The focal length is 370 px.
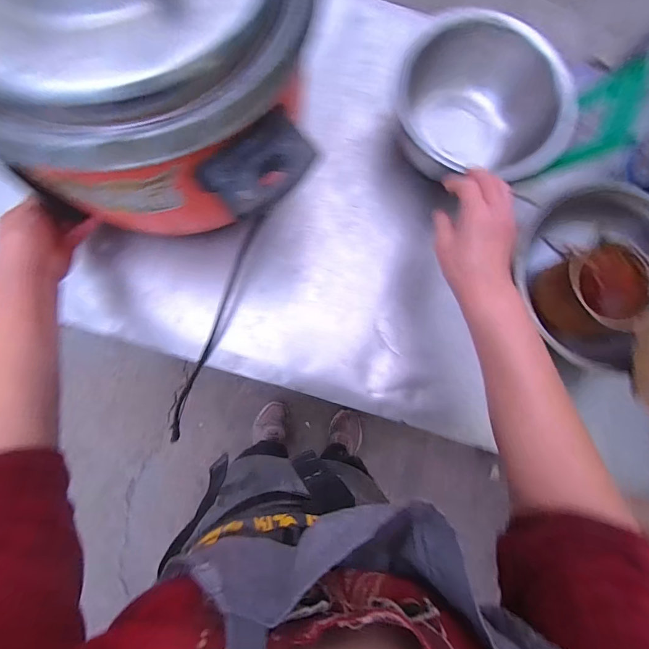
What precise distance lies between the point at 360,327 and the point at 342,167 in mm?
229

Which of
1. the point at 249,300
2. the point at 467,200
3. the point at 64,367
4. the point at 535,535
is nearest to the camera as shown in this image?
the point at 535,535

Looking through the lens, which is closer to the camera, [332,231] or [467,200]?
[467,200]

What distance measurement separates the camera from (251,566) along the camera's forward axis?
0.21 m

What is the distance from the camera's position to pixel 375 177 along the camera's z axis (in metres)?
0.52

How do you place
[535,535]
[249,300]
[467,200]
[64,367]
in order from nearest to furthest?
[535,535]
[467,200]
[249,300]
[64,367]

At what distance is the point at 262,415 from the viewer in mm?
1174

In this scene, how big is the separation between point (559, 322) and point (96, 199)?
578 millimetres

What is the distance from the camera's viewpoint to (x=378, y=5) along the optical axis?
1.877 feet

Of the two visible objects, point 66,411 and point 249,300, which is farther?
point 66,411

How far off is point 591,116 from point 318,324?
1.334 ft

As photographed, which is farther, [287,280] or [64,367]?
[64,367]

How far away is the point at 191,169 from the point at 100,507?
4.081 feet

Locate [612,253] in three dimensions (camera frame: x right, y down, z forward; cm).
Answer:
(35.5, -8.8, 46.1)

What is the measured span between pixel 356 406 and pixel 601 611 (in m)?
0.29

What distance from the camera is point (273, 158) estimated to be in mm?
301

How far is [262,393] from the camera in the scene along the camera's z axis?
122.7 cm

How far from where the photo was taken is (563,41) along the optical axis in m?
1.64

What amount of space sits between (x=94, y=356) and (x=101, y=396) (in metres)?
0.13

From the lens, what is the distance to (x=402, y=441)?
1272 mm

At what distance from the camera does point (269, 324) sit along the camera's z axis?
0.48 metres

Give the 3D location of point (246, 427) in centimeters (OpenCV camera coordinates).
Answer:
(-25.9, 34.0, 123.3)

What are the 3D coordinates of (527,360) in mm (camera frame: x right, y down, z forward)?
(186, 33, 344)
